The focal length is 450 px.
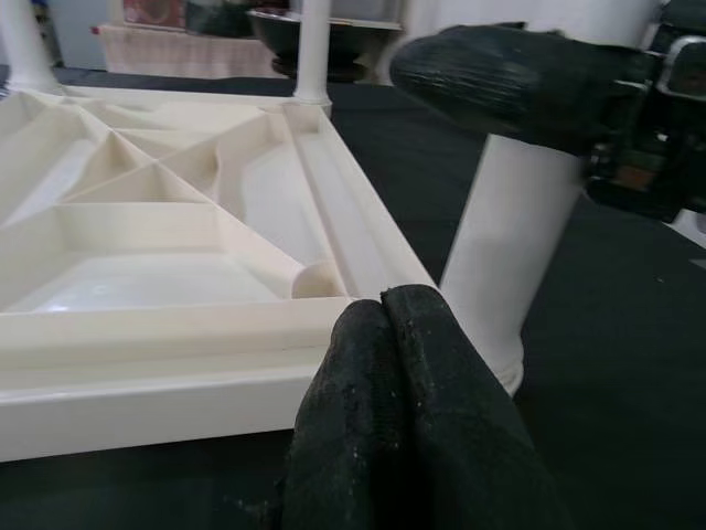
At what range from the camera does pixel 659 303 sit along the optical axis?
324 millimetres

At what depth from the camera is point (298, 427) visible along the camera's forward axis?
67 mm

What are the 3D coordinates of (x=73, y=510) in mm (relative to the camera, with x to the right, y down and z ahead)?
(-104, 89, 162)

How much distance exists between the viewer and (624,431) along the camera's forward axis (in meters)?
0.224

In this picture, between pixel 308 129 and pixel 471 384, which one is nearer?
pixel 471 384

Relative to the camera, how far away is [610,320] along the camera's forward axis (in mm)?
301

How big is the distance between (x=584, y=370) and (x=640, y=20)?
190mm

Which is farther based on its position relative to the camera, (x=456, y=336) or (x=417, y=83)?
(x=417, y=83)

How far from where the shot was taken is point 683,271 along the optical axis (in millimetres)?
366

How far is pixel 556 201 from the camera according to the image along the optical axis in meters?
0.165

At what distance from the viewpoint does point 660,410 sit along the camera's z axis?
238mm

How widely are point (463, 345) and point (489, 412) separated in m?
0.013

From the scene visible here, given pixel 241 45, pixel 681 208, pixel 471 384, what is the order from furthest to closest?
pixel 241 45
pixel 681 208
pixel 471 384

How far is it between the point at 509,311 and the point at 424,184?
274 mm

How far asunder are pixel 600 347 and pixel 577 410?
6.2 cm

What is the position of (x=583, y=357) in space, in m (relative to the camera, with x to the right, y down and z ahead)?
(0.131, 0.054, 0.266)

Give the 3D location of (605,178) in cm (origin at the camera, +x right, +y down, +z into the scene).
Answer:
(7.5, -2.7, 13.8)

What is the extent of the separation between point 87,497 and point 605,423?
0.232m

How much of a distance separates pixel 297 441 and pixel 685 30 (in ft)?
0.461

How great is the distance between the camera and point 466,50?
0.128 meters

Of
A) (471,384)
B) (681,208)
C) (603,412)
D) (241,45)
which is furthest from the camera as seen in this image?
(241,45)

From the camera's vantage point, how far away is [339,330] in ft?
0.272

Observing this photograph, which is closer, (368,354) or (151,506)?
(368,354)
